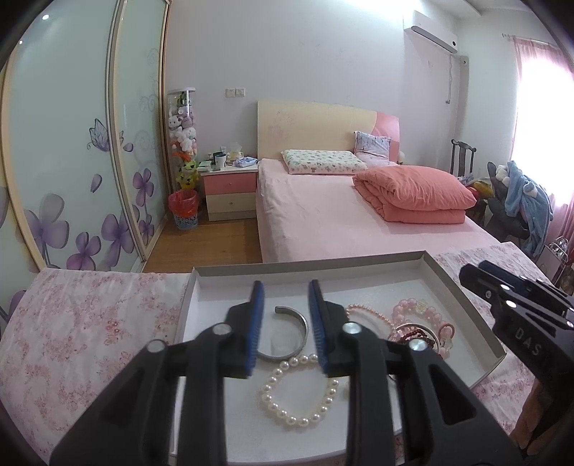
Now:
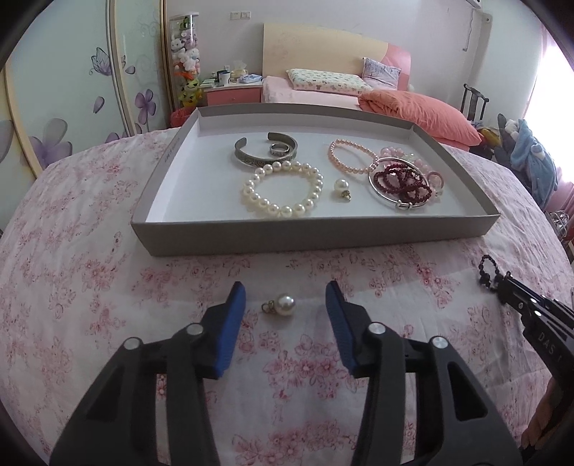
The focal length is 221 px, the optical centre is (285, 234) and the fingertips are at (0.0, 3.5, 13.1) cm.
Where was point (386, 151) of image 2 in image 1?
[398, 309]
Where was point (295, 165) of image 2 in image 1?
[312, 359]
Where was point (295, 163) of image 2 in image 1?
[311, 357]
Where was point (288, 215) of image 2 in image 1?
[305, 425]
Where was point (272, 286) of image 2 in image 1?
out of view
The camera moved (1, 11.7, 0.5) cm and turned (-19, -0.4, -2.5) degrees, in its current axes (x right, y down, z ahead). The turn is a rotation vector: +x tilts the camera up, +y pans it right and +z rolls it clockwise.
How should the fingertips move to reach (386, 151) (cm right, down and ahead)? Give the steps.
Same point in image 1: (398, 309)
Lens distortion: too large to triangulate
Estimated depth ≈ 23.5 cm
Right of the camera ≈ 12.2 cm
Down from the camera ≈ -10.1 cm
From the fingertips = (right, down, depth) - fingertips = (12.2, -10.1, 23.5) - (0.0, 3.5, 13.1) = (12.2, -13.6, 10.4) cm
Would closing now pinch that exact spot? no
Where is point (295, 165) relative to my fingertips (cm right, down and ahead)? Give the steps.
Same point in image 1: (312, 359)
Lens distortion: too large to triangulate
Estimated depth ≈ 20.2 cm
Right of the camera ≈ 0.9 cm
Down from the camera ≈ -6.5 cm
From the fingertips = (right, down, depth) - fingertips = (0.9, -6.5, 20.2) - (0.0, 3.5, 13.1) = (0.9, -10.0, 7.1) cm
Would closing now pinch that exact spot? no
